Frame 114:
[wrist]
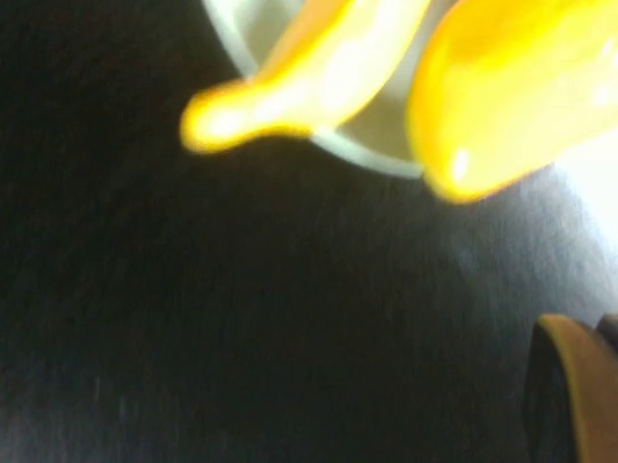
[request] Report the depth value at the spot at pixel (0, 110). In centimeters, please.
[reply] 24.3 centimeters
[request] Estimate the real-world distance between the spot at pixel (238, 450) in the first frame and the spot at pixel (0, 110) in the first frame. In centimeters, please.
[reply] 15.0 centimeters
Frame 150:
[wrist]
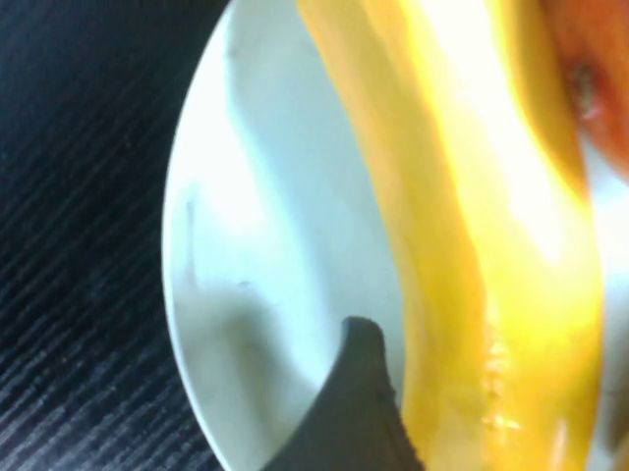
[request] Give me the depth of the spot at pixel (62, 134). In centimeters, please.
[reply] 13.3 centimeters
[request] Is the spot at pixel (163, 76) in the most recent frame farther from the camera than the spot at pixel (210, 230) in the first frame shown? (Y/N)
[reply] N
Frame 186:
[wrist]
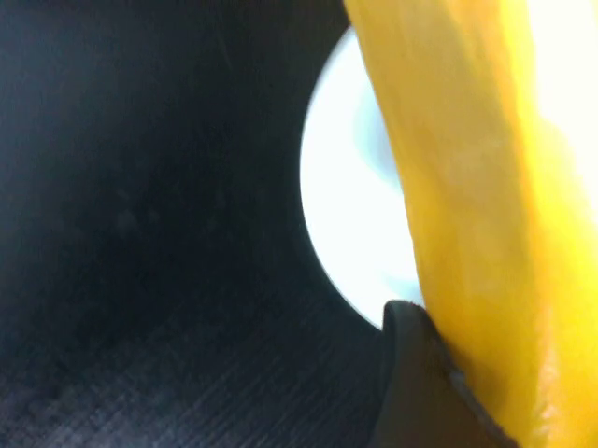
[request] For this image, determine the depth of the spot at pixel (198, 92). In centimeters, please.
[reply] 31.3 centimeters
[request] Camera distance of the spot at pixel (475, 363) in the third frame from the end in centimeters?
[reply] 27.3 centimeters
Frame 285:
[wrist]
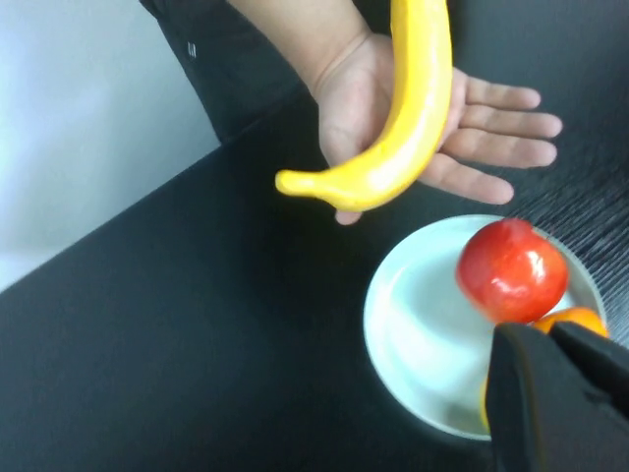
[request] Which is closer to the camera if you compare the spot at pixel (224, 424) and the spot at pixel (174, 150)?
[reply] The spot at pixel (224, 424)
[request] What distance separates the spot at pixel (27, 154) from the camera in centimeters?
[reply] 58.3 centimeters
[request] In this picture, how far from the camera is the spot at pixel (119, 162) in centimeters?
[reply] 64.4 centimeters
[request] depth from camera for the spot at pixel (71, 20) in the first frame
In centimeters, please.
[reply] 23.8 centimeters
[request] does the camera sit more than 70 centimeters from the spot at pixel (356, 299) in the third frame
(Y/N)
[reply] N
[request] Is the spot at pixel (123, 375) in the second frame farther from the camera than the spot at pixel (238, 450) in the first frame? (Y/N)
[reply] N
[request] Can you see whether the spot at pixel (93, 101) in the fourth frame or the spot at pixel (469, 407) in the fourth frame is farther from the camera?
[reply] The spot at pixel (93, 101) in the fourth frame
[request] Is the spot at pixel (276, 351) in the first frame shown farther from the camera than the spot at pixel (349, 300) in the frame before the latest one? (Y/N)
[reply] N
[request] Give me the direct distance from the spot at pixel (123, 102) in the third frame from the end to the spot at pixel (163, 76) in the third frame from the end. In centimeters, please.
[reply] 1.1 centimeters
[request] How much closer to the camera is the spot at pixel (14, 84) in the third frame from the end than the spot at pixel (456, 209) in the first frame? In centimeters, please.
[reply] 12.9 centimeters
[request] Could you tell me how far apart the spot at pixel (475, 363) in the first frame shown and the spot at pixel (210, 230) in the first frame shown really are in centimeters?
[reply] 11.5 centimeters
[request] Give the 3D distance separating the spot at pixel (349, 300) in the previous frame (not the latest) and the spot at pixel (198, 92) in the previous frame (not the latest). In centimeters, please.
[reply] 14.3 centimeters
